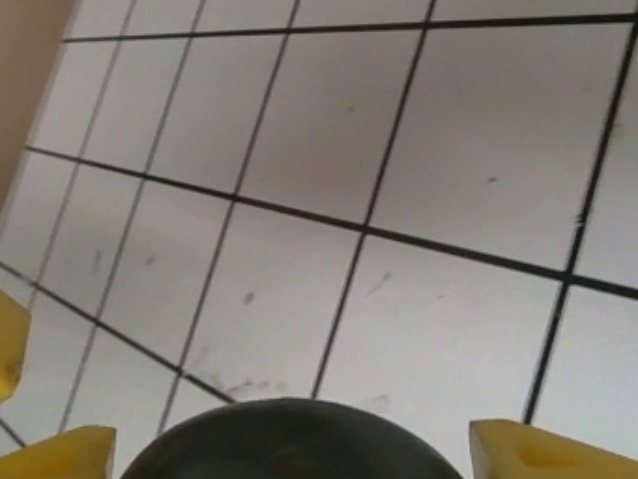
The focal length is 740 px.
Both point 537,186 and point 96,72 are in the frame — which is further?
point 96,72

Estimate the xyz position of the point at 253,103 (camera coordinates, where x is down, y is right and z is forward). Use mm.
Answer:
(-78, -38, 422)

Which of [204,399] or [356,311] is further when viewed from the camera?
[204,399]

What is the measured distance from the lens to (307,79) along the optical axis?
0.394 metres

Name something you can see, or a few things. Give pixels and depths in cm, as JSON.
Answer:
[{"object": "worktop", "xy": [485, 167], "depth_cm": 30.5}]

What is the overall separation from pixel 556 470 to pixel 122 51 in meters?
0.531

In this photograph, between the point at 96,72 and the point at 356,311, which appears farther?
the point at 96,72

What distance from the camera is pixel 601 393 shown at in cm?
25.3

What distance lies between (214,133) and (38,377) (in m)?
0.221

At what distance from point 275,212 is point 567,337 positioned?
17.0cm

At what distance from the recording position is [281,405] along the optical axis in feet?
0.282

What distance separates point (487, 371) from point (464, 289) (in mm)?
34

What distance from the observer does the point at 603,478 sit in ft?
0.250

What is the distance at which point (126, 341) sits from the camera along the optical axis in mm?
451

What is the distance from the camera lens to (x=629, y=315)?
0.253m

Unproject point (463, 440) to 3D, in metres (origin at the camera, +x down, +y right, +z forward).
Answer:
(0.075, 0.053, 0.283)

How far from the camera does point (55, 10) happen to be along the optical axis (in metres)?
0.691

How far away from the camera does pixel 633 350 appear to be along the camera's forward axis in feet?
0.818
